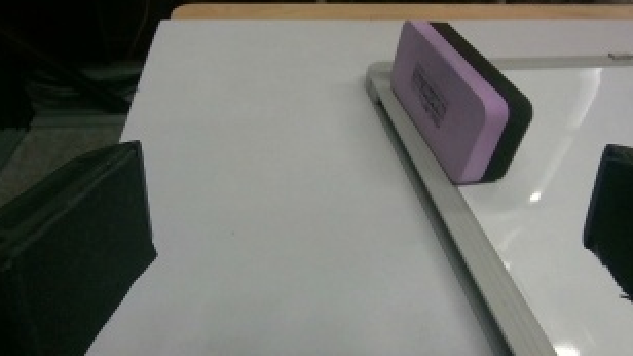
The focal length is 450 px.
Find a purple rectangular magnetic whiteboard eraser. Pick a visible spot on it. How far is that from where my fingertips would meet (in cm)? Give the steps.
Where the fingertips would meet: at (362, 172), depth ≈ 11.4 cm
Purple rectangular magnetic whiteboard eraser: at (465, 105), depth ≈ 22.7 cm
Forward = object depth - fingertip depth = 22.7 - 11.4 = 11.3 cm
Right of the fingertips ≈ 6.2 cm
Down from the fingertips ≈ -2.6 cm
Total distance = √(forward² + right² + down²) = √(11.3² + 6.2² + (-2.6)²) = 13.1 cm
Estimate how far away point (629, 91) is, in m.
0.335
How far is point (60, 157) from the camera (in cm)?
120.3
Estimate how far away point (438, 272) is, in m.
0.206
